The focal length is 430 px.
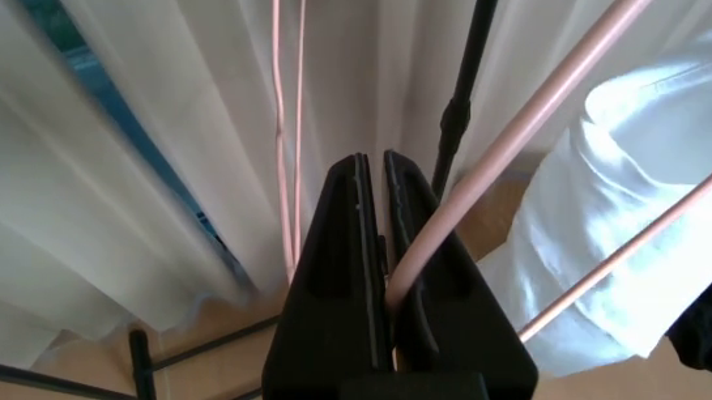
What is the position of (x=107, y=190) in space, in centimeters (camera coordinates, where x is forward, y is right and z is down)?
(74.6, -44.6, -1.8)

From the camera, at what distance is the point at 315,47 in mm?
689

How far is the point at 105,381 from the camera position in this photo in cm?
116.0

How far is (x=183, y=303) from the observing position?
1191 mm

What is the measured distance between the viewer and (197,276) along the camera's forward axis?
3.479ft

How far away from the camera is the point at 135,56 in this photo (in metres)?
0.516

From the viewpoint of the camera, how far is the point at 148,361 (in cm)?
117.5

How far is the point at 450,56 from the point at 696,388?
1.086 metres

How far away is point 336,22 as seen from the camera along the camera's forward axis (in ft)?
2.082

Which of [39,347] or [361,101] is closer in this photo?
[361,101]

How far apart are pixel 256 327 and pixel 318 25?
2.911 ft

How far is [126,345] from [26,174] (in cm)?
76.2

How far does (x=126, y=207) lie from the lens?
79.2 cm

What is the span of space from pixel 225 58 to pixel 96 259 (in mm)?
518

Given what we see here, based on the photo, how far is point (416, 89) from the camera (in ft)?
2.934

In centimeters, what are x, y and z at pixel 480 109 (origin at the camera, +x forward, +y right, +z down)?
(102.0, 29.4, -21.8)

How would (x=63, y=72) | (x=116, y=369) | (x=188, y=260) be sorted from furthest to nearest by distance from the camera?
(x=116, y=369) > (x=188, y=260) > (x=63, y=72)

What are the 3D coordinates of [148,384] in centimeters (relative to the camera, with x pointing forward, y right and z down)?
(113.8, -56.2, 49.9)

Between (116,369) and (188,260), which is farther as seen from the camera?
(116,369)

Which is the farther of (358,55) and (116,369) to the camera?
(116,369)

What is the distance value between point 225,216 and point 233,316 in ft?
1.650

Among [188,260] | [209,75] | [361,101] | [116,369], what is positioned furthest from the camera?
[116,369]

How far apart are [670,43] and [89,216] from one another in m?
1.363
